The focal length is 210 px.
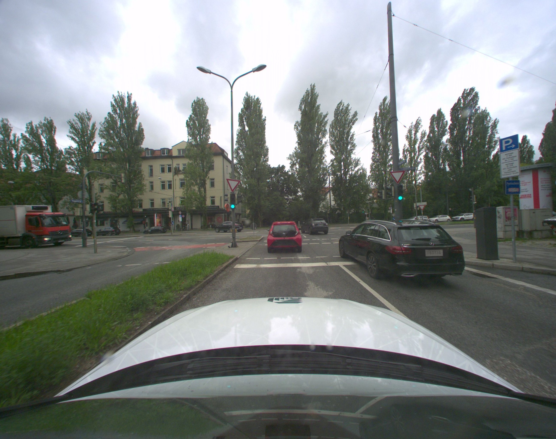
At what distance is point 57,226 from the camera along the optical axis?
18.7 m

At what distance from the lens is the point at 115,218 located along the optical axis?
49.5 metres

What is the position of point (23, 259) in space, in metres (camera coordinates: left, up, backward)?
(12.46, -1.98, -10.02)

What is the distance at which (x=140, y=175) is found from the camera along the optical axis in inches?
1828

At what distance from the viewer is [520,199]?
46.7ft

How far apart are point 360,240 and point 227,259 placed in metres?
4.42

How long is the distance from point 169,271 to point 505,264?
9157 millimetres

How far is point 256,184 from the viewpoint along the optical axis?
40.9 m

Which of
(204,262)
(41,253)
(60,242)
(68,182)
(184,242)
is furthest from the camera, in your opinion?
(68,182)

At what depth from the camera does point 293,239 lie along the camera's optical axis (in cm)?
923

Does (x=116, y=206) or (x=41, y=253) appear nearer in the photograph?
(x=41, y=253)

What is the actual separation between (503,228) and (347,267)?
10.3 meters

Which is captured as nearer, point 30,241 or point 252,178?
point 30,241

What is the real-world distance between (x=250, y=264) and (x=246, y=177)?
4187cm

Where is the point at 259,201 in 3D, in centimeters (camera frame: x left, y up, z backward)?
(466, 351, -4321)

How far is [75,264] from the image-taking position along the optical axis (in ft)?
28.5

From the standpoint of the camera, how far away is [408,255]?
4254 millimetres

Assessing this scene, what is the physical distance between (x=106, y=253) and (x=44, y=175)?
5613cm

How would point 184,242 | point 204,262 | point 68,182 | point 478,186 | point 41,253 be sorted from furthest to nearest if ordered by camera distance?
point 478,186
point 68,182
point 184,242
point 41,253
point 204,262

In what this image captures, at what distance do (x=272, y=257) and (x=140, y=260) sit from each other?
5.86 m

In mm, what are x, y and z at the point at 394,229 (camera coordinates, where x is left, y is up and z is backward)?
(-2545, -243, -4700)

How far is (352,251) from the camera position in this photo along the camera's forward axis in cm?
665
